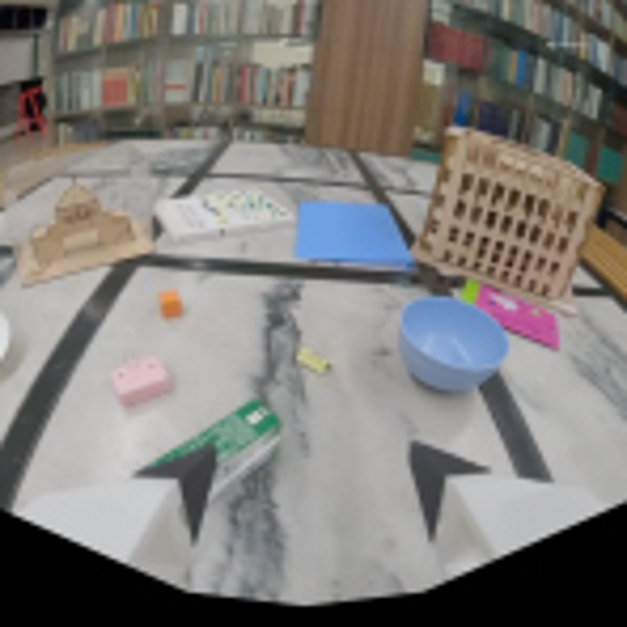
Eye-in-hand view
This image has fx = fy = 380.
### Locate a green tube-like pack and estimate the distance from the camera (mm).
(235,434), 309mm

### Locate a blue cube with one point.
no blue cube in this image

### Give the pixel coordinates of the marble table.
(341,527)

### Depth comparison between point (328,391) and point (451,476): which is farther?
point (328,391)

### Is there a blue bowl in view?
yes

